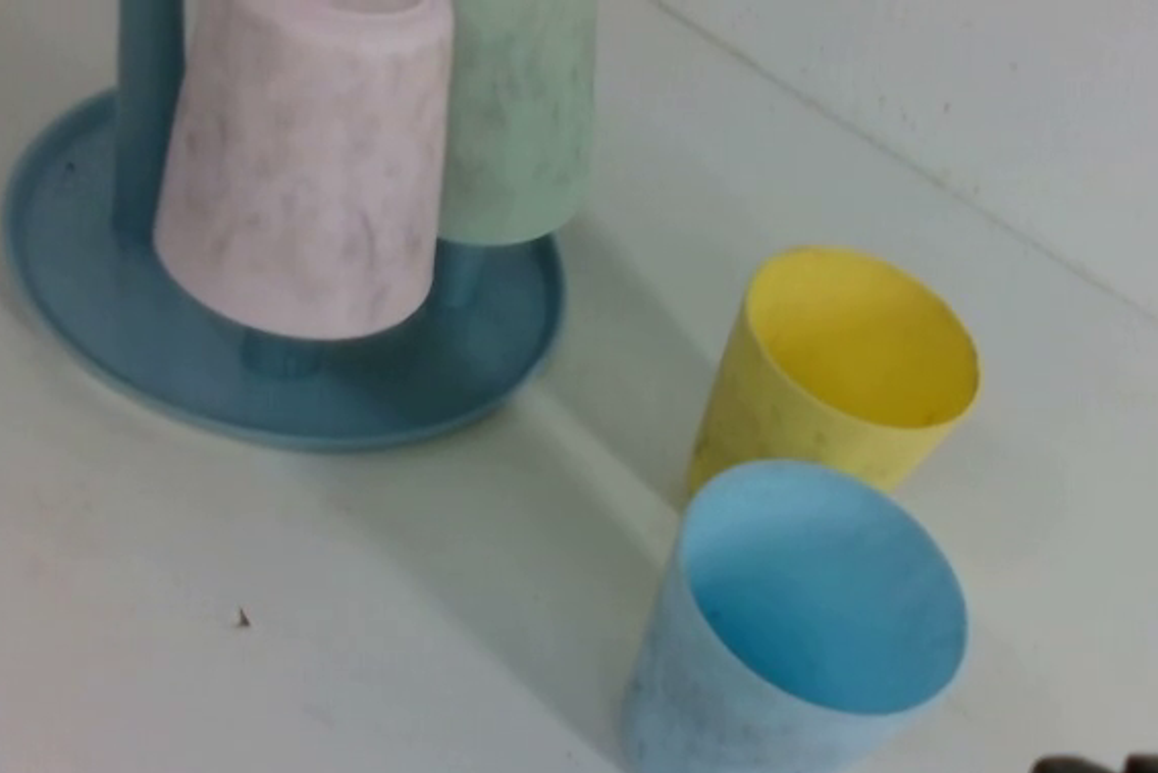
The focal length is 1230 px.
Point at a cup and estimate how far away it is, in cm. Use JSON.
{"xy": [804, 633], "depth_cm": 35.4}
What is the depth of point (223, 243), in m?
0.315
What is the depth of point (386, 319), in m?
0.344
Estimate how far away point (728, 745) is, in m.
0.303
